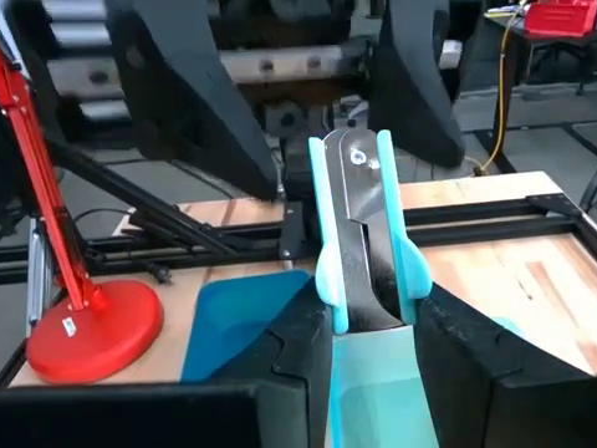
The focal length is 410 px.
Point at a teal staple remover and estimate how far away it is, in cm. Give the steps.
Pixel: (373, 273)
Opposite edges: (330, 132), (386, 327)
Size in pixels = sqrt((386 - 330)**2 + (327 - 132)**2) = 203 px
True size ~ 5.5 cm
Depth = focal length * true size / size in pixels = 410 * 5.5 / 203 = 11.1 cm
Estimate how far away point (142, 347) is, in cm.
47.0
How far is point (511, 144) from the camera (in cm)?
267.5
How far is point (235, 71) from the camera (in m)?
0.161
